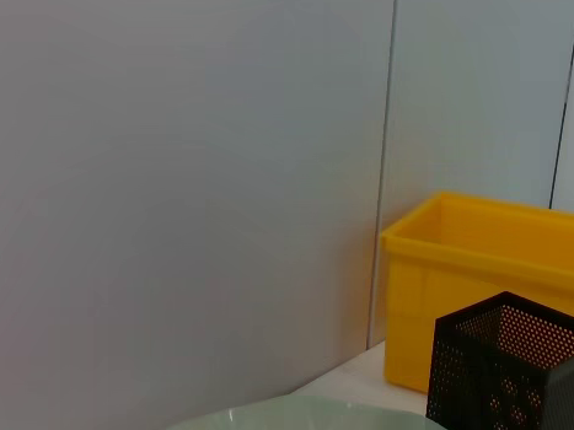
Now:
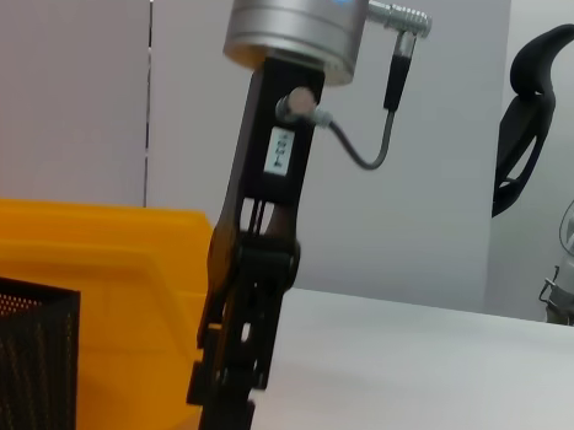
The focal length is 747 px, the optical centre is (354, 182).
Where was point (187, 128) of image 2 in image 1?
out of view
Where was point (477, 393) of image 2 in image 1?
out of view
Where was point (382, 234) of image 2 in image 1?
out of view
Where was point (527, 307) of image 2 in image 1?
out of view
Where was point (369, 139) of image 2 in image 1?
out of view
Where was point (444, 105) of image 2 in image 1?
out of view
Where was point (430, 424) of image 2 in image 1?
out of view
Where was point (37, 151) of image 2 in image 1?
[466, 128]
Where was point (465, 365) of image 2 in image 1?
out of view
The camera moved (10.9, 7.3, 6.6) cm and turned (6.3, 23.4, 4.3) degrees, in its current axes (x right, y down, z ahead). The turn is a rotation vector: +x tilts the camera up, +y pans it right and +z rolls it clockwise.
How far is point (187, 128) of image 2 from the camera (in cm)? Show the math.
In image 1: out of view, so can't triangulate
Depth ≈ 86.8 cm
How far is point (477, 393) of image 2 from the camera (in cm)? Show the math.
In image 1: out of view, so can't triangulate
Depth ≈ 56.0 cm
